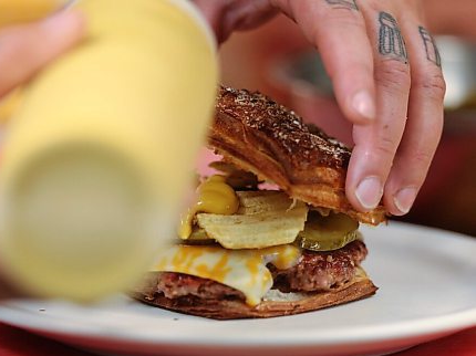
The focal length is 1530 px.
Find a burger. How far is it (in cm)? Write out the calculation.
Location: (266, 221)
Opposite edges: (221, 318), (308, 124)
Size in the image = sqrt((308 - 221)^2 + (318 - 124)^2) = 213 px
Real size ≈ 8.9 cm
Distance from the camera = focal length * real size / size in the image = 1530 * 8.9 / 213 = 63.9 cm
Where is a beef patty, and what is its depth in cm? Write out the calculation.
Location: (285, 280)
Opposite edges: (149, 291), (364, 258)
Size in the image = sqrt((364 - 149)^2 + (291 - 258)^2) = 218 px
Real size ≈ 9.1 cm
Distance from the camera = focal length * real size / size in the image = 1530 * 9.1 / 218 = 63.9 cm
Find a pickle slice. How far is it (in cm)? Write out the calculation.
Location: (328, 231)
Opposite edges: (298, 237), (358, 226)
Size in the image = sqrt((358 - 298)^2 + (237 - 226)^2) = 61 px
Real size ≈ 2.6 cm
Distance from the camera = focal length * real size / size in the image = 1530 * 2.6 / 61 = 65.2 cm
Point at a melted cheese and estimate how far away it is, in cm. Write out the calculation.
Location: (229, 265)
Opposite edges: (155, 261), (292, 265)
Size in the image = sqrt((292 - 155)^2 + (265 - 261)^2) = 137 px
Real size ≈ 5.6 cm
Distance from the camera = focal length * real size / size in the image = 1530 * 5.6 / 137 = 62.5 cm
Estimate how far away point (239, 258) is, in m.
0.632
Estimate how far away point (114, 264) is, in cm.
40.5
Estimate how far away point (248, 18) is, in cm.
78.5
